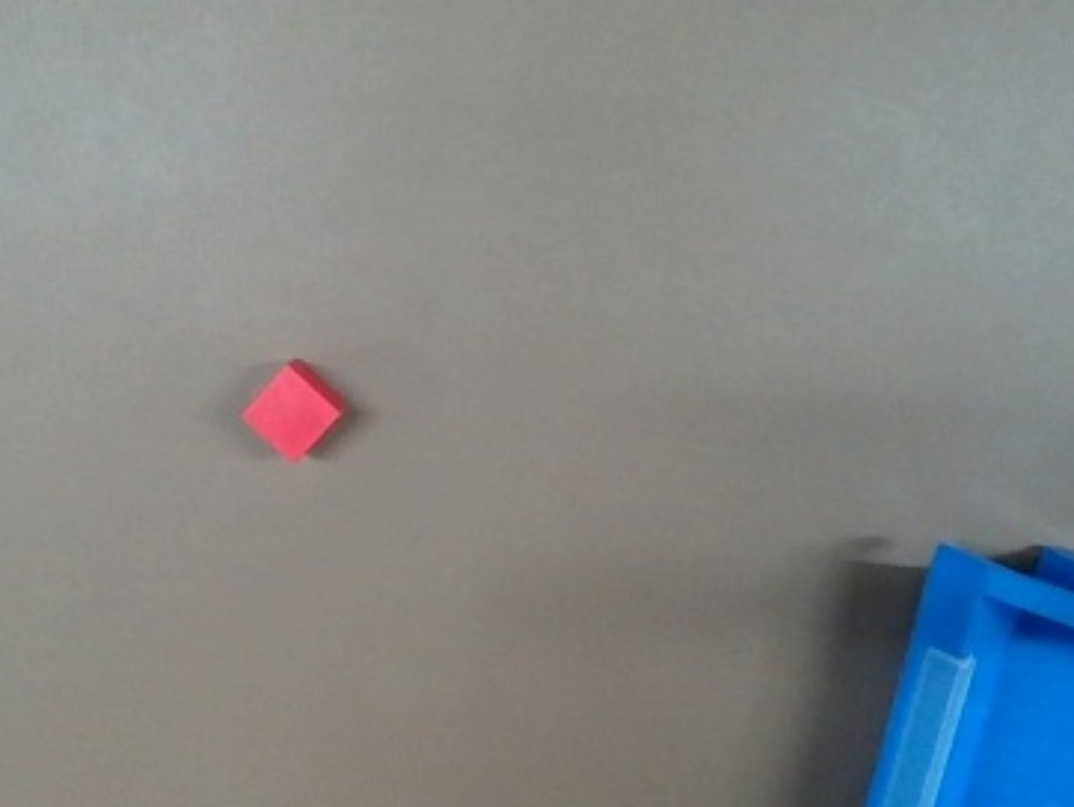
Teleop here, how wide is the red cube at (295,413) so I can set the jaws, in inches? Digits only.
1.4
